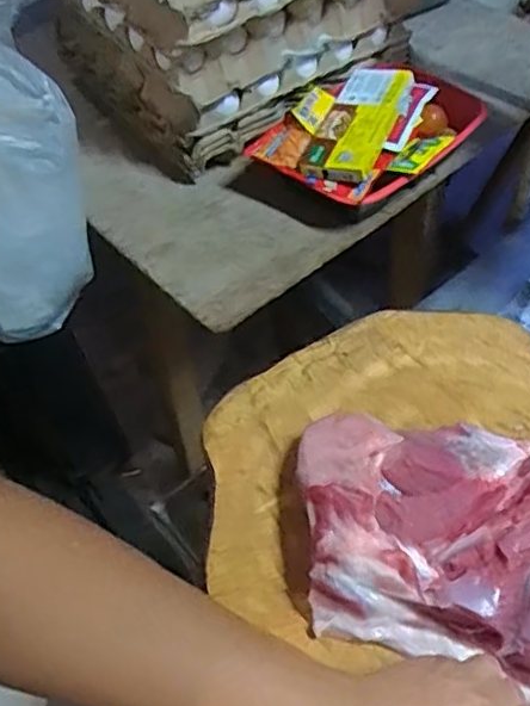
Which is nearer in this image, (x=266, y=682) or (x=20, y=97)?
(x=266, y=682)

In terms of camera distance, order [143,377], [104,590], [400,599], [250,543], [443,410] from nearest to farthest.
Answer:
[104,590] → [400,599] → [250,543] → [443,410] → [143,377]

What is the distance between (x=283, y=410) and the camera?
23.27 inches

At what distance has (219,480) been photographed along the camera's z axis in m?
0.56

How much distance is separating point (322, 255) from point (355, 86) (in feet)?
0.58

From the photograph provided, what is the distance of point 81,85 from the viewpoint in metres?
0.79

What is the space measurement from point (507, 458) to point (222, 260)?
298 mm

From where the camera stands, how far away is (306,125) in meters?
0.66

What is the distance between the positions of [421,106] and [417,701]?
0.52 meters

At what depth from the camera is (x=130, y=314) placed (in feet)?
5.07

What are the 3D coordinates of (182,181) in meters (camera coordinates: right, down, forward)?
(-0.080, -0.170, 0.691)

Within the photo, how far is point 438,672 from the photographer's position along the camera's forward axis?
40.3 centimetres

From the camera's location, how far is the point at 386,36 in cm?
71.4

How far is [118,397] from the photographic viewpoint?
153.4 centimetres

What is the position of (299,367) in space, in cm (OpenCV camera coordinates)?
(3.1, 1.2, 61.1)

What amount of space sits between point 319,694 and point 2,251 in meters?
0.43

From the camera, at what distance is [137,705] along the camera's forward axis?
0.35 metres

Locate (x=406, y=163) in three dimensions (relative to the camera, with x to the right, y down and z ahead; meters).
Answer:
(0.129, -0.172, 0.620)

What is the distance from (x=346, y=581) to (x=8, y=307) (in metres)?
0.38

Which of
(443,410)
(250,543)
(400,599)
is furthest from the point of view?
(443,410)

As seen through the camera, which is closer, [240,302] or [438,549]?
[438,549]

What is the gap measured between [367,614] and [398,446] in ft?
0.37
